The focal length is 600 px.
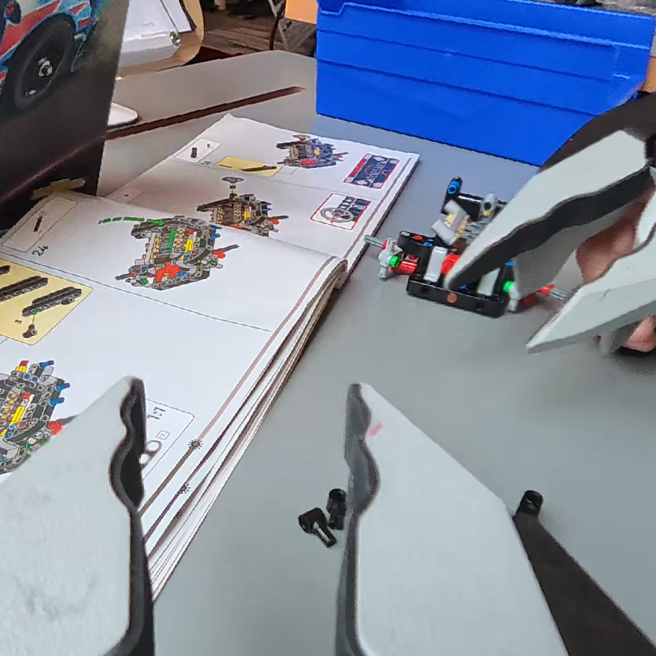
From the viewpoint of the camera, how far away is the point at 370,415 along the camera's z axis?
0.117m

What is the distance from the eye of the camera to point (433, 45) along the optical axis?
0.622m

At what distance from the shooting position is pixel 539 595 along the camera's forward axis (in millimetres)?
78

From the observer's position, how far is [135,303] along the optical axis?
1.052 ft

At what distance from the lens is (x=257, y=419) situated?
267 mm

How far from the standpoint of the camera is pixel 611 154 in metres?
0.290

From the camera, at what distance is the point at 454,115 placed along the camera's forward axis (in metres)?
0.644

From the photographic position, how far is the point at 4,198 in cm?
38.2

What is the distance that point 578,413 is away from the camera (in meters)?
0.308
